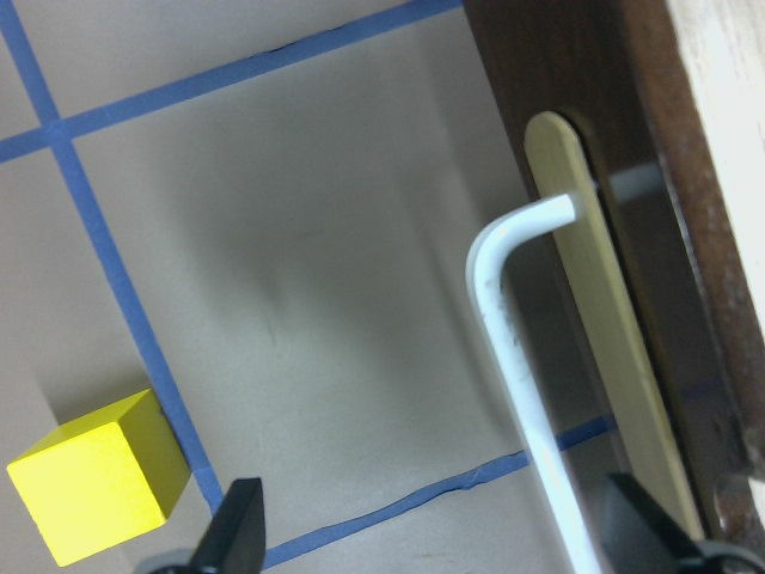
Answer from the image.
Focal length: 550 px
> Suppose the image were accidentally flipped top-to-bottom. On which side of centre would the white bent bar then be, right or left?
Right.
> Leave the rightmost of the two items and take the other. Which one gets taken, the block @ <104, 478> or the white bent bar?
The block.
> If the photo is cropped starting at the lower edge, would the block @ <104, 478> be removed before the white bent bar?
Yes.
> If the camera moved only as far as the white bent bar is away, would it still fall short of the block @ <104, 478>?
Yes.
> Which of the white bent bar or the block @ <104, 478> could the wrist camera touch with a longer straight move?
The block.
